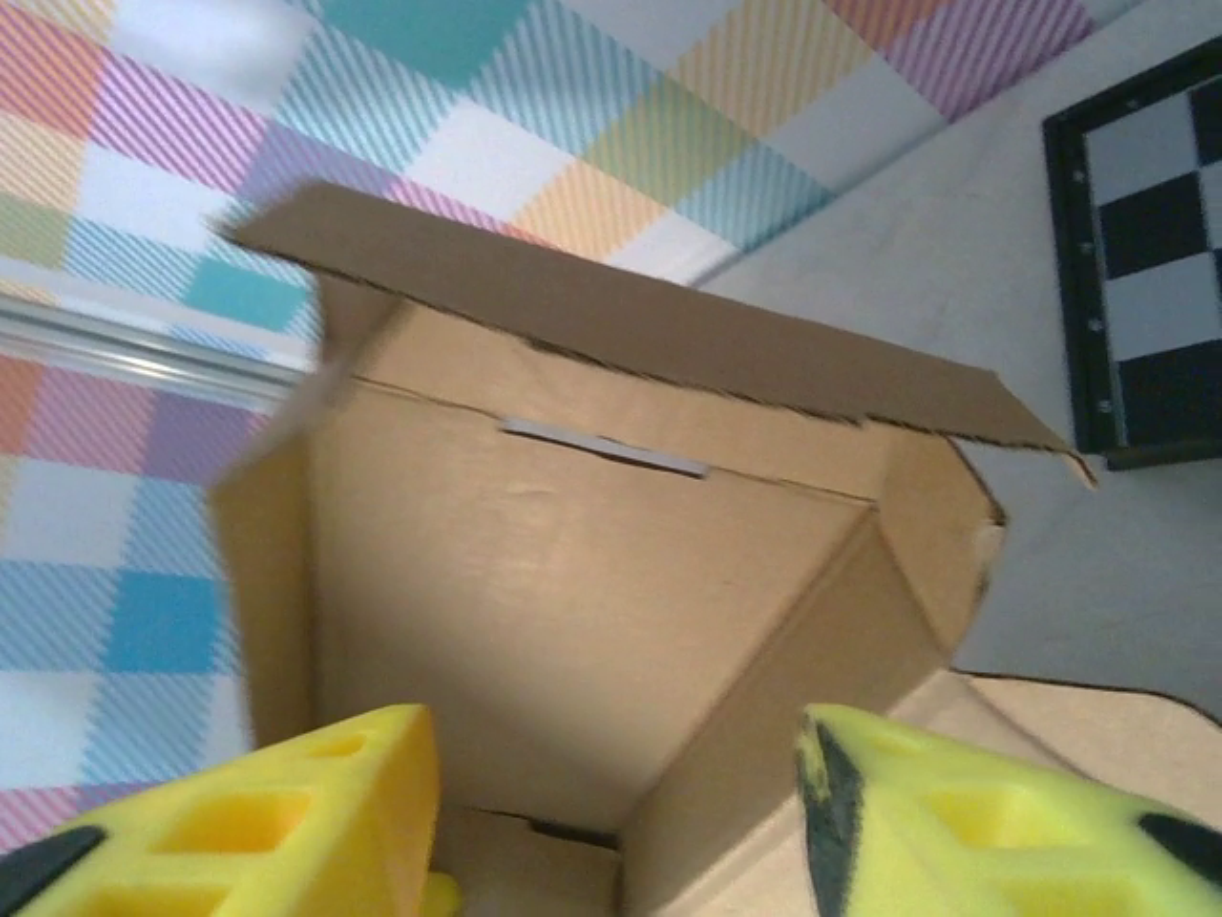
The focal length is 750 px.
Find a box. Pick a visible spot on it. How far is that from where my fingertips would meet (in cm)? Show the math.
Where the fingertips would meet: pixel (614, 744), depth ≈ 9.3 cm
Box: pixel (596, 511), depth ≈ 22.2 cm
Ahead = object depth - fingertip depth = 22.2 - 9.3 = 12.9 cm
Right of the fingertips ≈ -0.3 cm
Down from the fingertips ≈ -2.0 cm
Straight-line distance = sqrt(ahead^2 + right^2 + down^2) = sqrt(12.9^2 + (-0.3)^2 + (-2.0)^2) = 13.1 cm
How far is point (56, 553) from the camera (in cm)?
62.7
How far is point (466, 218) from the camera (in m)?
0.564
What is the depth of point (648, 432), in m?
0.198
